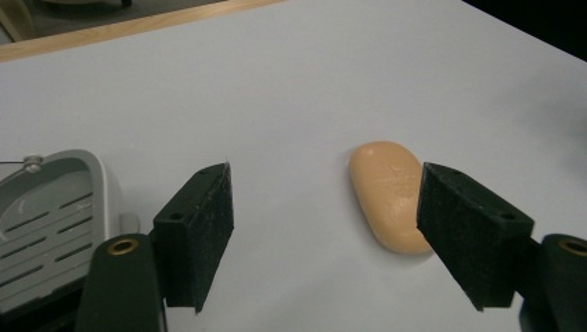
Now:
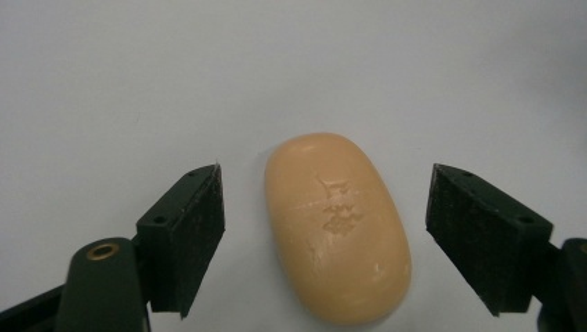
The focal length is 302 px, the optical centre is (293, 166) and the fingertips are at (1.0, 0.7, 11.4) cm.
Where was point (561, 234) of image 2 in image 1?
[542, 230]
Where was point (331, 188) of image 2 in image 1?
[397, 172]
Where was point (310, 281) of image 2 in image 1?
[388, 222]
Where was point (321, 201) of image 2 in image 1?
[392, 178]
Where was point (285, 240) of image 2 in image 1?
[370, 199]
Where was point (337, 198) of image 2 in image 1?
[401, 178]
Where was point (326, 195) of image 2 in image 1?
[395, 175]
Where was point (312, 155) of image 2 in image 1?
[382, 153]
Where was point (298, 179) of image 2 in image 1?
[376, 165]
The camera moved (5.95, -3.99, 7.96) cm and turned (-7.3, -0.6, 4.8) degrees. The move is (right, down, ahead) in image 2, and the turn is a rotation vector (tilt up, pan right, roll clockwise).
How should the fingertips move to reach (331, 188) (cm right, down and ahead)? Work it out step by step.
In image 1: (397, 172)
Lens distortion: small
With the camera's turn undone = (397, 172) rotated by (7.3, 0.6, -4.8) degrees = (400, 124)
Disparity in x = 400 − 331 = 69 px
Pixels from centre = 400 − 293 = 107 px
Depth = (focal length × move right − pixels from centre × move ahead) ÷ disparity = (302 × 5.95 − 107 × 7.96) ÷ 69 = (1796.9 − 851.72) ÷ 69 = 945.18 ÷ 69 = 13.7 cm
Right of the camera = (x − centre x) × depth ÷ focal length = (331 − 293) × 13.7 ÷ 302 = 1.7 cm
Down from the camera = (y − centre y) × depth ÷ focal length = (188 − 166) × 13.7 ÷ 302 = 1.0 cm
Offset = (right, down, depth) − fingertips = (1.7, 1.0, 13.7) − (1.0, 0.7, 11.4) = (0.7, 0.3, 2.3) cm
Between the fingers? no
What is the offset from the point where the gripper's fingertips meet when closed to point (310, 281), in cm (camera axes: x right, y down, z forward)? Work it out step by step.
In image 1: (388, 222)
Lens distortion: small
With the camera's turn undone = (388, 222) rotated by (7.3, 0.6, -4.8) degrees = (393, 175)
Disparity in y = 175 − 281 = -106 px
Pixels from centre = 175 − 166 = 9 px
Depth = (focal length × move down − pixels from centre × move ahead) ÷ disparity = (302 × (-3.99) − 9 × 7.96) ÷ (-106) = (-1204.98 − 71.64) ÷ (-106) = -1276.62 ÷ (-106) = 12.0 cm
Right of the camera = (x − centre x) × depth ÷ focal length = (310 − 293) × 12.0 ÷ 302 = 0.7 cm
Down from the camera = (y − centre y) × depth ÷ focal length = (281 − 166) × 12.0 ÷ 302 = 4.6 cm
Offset = (right, down, depth) − fingertips = (0.7, 4.6, 12.0) − (1.0, 0.7, 11.4) = (-0.3, 3.9, 0.6) cm
Between the fingers? no
